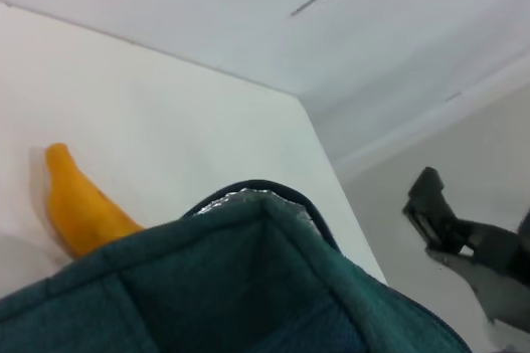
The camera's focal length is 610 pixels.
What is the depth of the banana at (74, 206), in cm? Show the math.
Real size ≈ 3.4 cm
Endpoints: (54, 226), (96, 187)
Size in the image = √((96 - 54)² + (226 - 187)²) = 57 px
Distance from the camera = focal length · real size / size in the image = 610 · 3.4 / 57 = 36.4 cm
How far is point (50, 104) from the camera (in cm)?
43.0
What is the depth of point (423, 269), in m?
1.69
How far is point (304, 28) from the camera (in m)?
0.67
